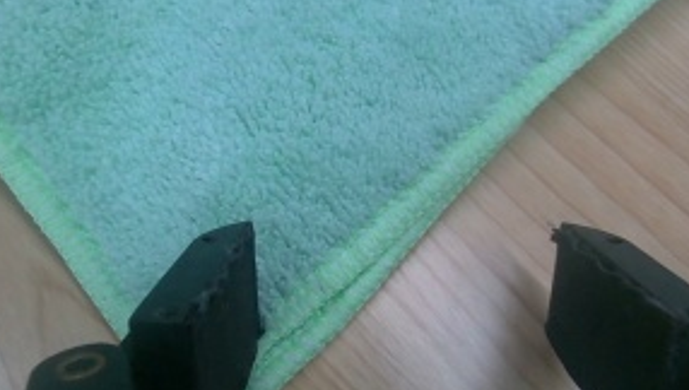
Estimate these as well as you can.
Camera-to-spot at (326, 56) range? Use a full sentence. The scene depth at the spot at (326, 56) is 12.3 centimetres.
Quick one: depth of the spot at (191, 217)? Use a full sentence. The distance from the camera to the spot at (191, 217) is 10.1 centimetres.
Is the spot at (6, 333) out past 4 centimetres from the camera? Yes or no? yes
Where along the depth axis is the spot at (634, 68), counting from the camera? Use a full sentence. Looking through the camera, the spot at (634, 68) is about 13.7 centimetres away.
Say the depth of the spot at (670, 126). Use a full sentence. The range from the camera to the spot at (670, 126) is 12.9 centimetres.
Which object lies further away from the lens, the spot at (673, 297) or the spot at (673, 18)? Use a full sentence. When the spot at (673, 297) and the spot at (673, 18) are compared by camera distance, the farther is the spot at (673, 18).
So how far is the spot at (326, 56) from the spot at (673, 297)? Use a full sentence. The direct distance between the spot at (326, 56) and the spot at (673, 297) works out to 8.6 centimetres.
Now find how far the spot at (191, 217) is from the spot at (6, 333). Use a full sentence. Taking depth into account, the spot at (6, 333) and the spot at (191, 217) are 4.8 centimetres apart.
